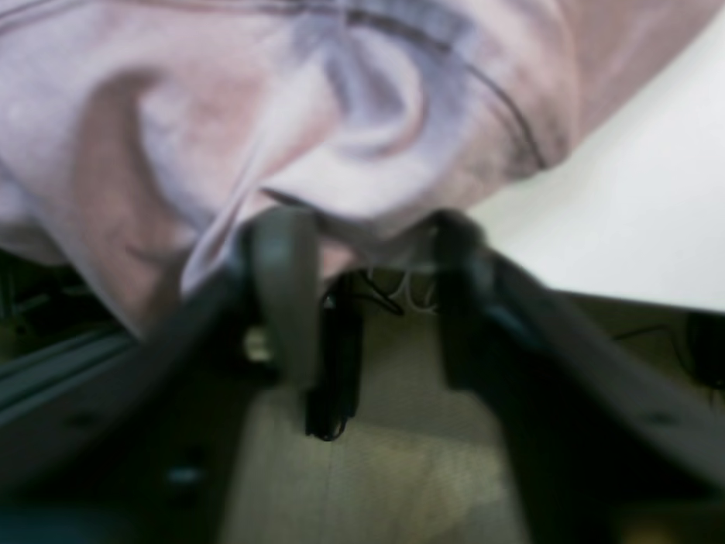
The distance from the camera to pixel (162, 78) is eleven centimetres.
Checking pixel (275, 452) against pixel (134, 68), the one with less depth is pixel (134, 68).
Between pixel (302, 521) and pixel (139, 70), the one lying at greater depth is pixel (302, 521).
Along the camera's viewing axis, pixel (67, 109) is eleven centimetres out.
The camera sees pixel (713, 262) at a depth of ten centimetres.
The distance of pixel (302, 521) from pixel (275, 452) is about nineteen centimetres.
